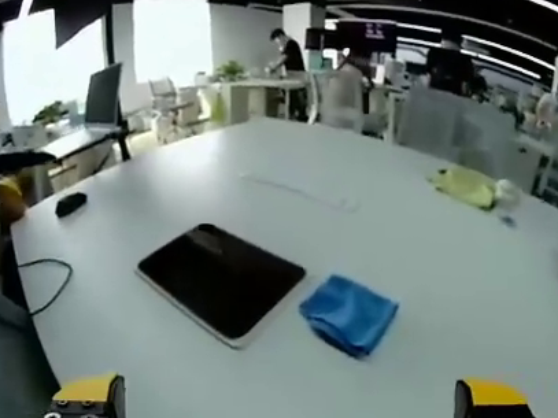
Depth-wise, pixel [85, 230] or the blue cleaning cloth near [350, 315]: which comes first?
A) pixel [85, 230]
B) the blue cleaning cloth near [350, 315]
B
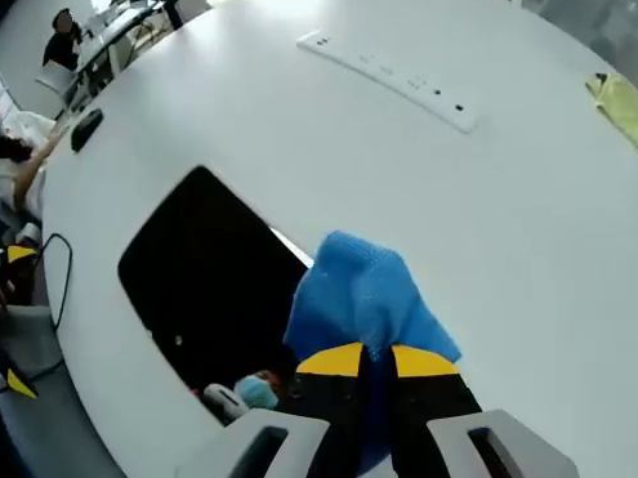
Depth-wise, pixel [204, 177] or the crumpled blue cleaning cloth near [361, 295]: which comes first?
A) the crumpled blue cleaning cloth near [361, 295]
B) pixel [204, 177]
A
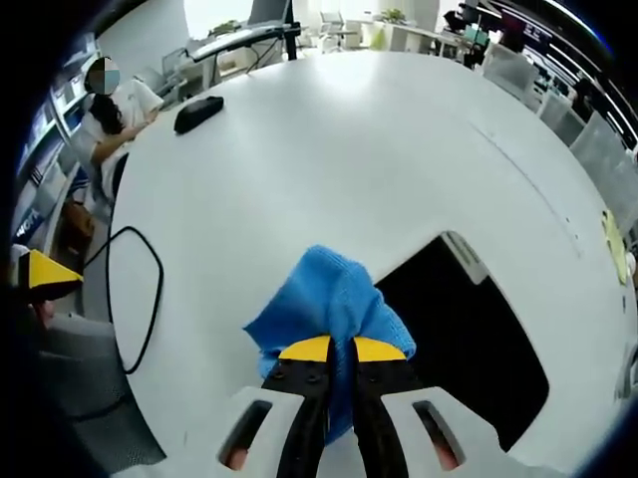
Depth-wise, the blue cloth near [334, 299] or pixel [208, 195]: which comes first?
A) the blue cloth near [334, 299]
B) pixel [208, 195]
A
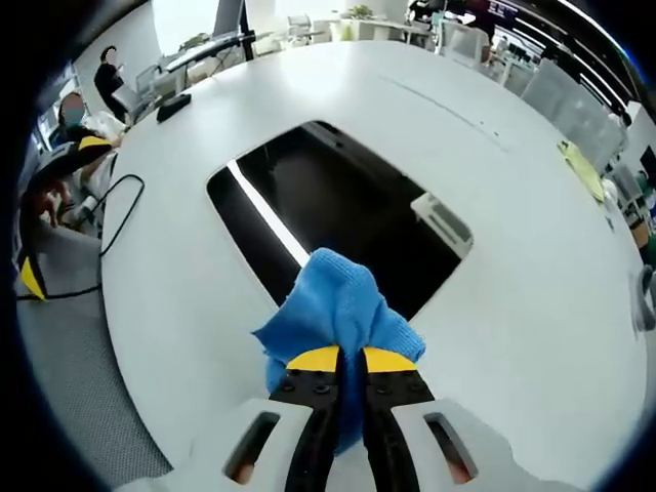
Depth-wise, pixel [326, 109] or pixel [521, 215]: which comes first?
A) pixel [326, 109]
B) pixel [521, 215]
B
